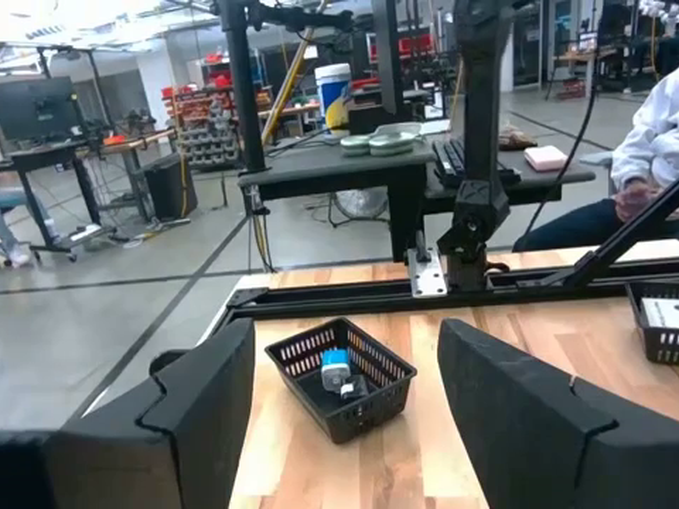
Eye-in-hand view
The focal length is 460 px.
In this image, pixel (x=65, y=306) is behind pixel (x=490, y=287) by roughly 241.3 cm.
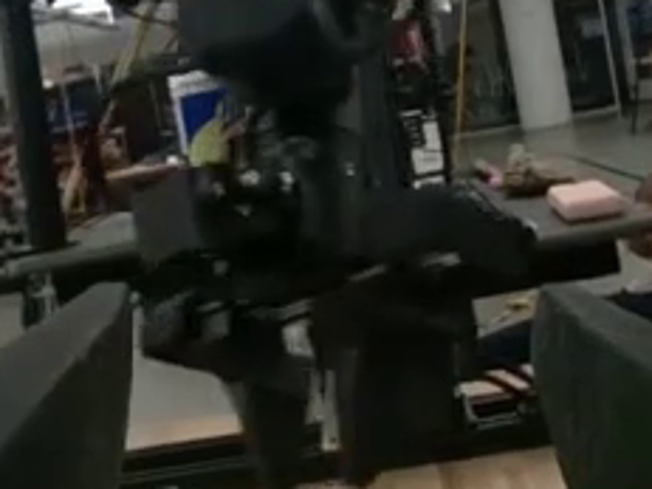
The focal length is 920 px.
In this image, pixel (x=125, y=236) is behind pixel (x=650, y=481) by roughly 108.9 cm.
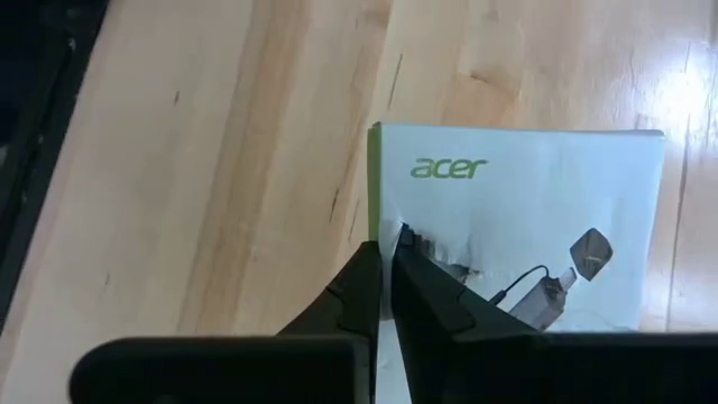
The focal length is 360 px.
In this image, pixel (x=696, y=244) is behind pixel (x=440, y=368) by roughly 17.7 cm.
